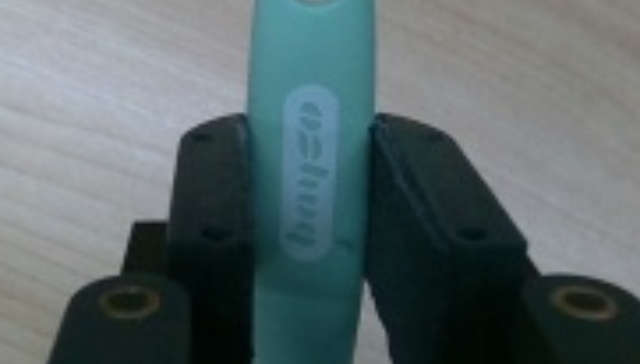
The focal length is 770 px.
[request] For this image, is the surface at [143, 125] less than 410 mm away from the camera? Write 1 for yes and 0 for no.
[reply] 1
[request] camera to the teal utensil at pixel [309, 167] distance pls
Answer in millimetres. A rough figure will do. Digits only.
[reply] 101
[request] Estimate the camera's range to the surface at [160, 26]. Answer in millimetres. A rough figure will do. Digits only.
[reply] 199
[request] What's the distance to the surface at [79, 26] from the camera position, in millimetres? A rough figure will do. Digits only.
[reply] 198
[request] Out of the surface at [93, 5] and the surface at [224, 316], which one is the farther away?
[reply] surface at [93, 5]
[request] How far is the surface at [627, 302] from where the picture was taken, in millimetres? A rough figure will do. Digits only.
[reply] 75
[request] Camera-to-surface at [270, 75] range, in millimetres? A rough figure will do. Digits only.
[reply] 97
